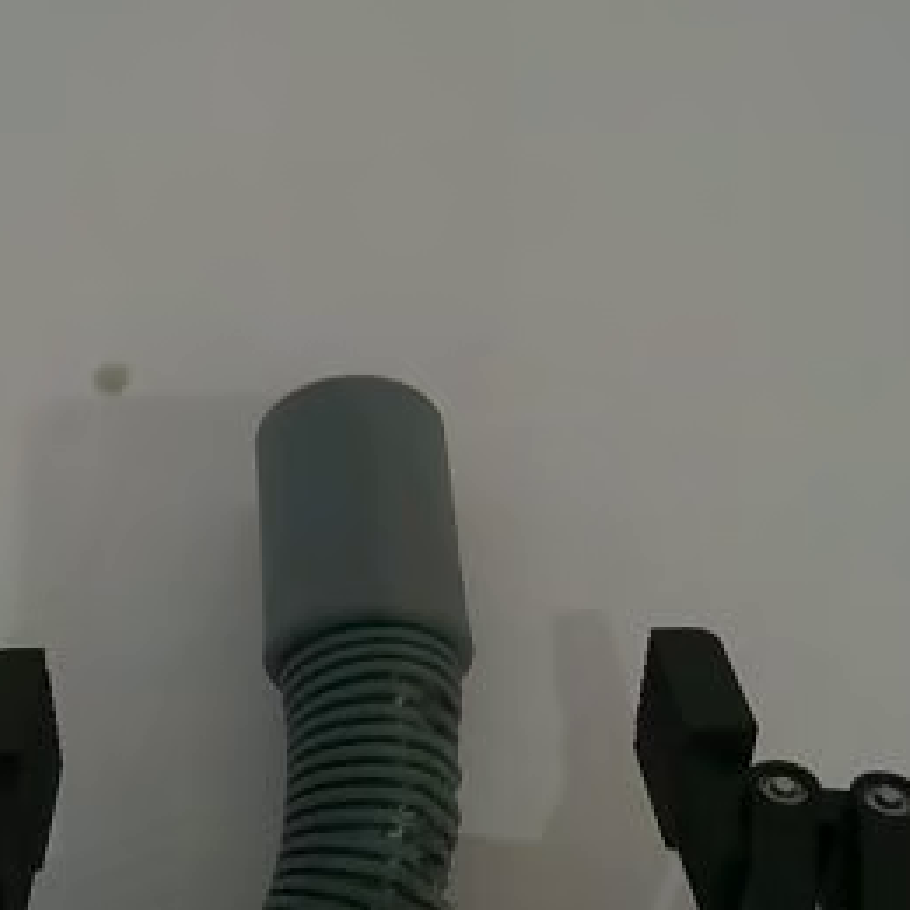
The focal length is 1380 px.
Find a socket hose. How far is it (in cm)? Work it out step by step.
Position in the image: (355, 488)
Edge pixels: (275, 675), (461, 683)
Size in pixels = √((461 - 275)² + (683 - 675)²) = 186 px
Physical size ≈ 2.3 cm
Distance = focal length × physical size / size in pixels = 1380 × 2.3 / 186 = 17.1 cm
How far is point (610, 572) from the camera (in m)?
0.217
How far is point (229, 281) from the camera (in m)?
0.252
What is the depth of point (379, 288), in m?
0.253
